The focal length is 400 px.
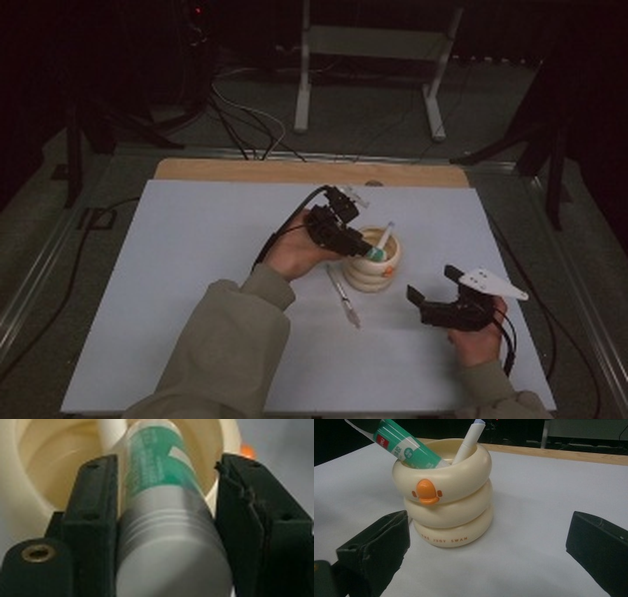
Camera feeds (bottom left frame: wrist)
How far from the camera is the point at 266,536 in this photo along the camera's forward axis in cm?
7.6

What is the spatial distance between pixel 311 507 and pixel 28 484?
19.9cm

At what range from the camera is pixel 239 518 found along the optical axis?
0.09 m

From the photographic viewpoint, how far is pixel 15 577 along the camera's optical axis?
0.07 meters

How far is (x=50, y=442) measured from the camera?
0.21m

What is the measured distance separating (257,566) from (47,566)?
0.04 m

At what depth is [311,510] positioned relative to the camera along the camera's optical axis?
0.888ft

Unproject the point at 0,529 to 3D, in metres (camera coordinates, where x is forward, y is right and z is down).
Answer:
(0.222, -0.088, 0.012)

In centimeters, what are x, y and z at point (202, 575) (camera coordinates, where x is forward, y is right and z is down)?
(8.6, 0.9, 1.4)

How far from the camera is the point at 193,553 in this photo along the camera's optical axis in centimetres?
8.4

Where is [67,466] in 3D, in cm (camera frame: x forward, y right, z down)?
(23.0, -5.2, -2.4)

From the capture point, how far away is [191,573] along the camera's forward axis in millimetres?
86

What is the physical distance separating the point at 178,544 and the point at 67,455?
0.523 feet

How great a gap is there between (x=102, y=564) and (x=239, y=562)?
2.9 centimetres

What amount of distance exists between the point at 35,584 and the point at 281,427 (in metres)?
0.26

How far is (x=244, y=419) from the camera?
0.926ft

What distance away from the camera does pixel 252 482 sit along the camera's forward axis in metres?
0.09
